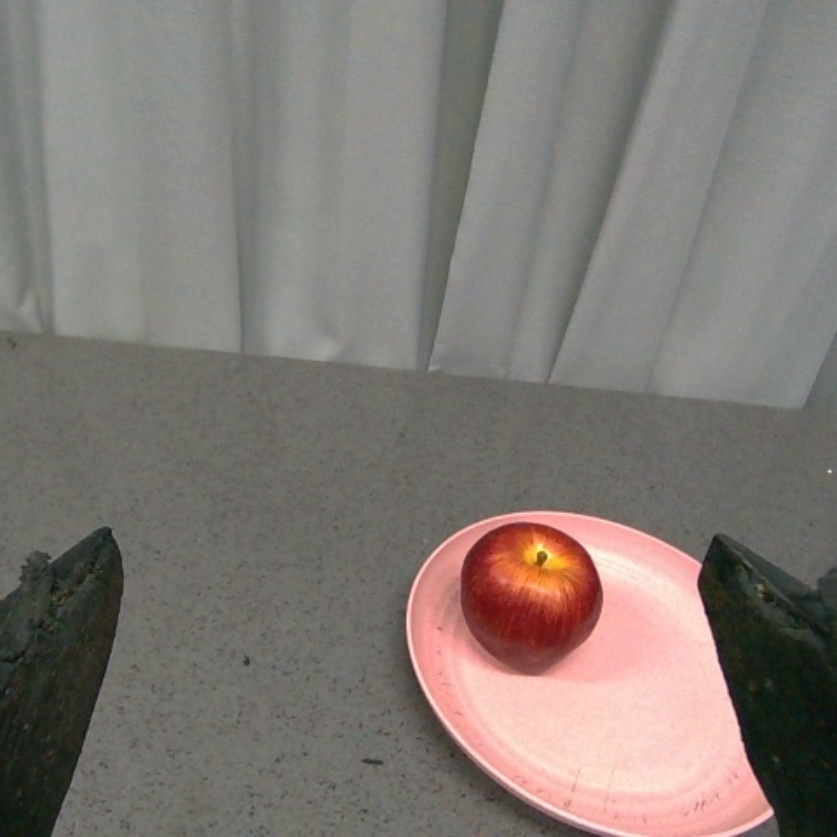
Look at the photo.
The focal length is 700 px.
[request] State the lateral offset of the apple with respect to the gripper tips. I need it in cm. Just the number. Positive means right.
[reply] 9.5
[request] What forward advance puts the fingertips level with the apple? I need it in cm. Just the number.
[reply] 21.3
